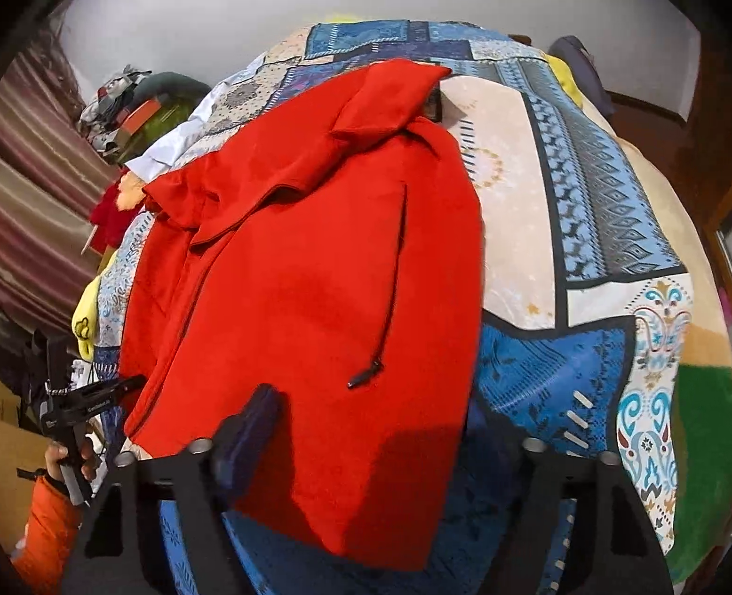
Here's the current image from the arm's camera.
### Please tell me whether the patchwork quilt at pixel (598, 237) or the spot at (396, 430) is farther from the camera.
patchwork quilt at pixel (598, 237)

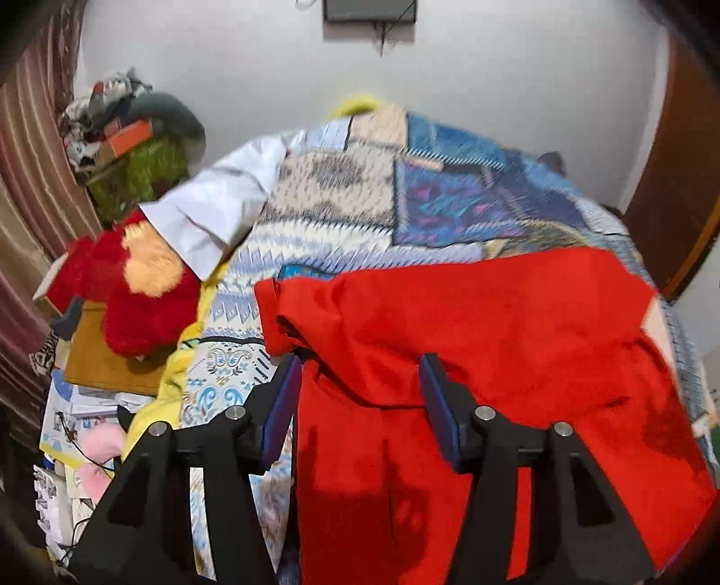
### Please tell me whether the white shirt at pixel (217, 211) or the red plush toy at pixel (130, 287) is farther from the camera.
white shirt

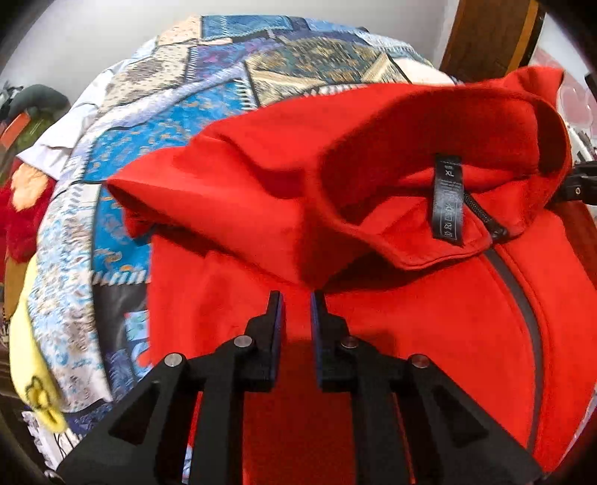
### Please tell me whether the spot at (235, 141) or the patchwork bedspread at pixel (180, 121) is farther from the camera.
patchwork bedspread at pixel (180, 121)

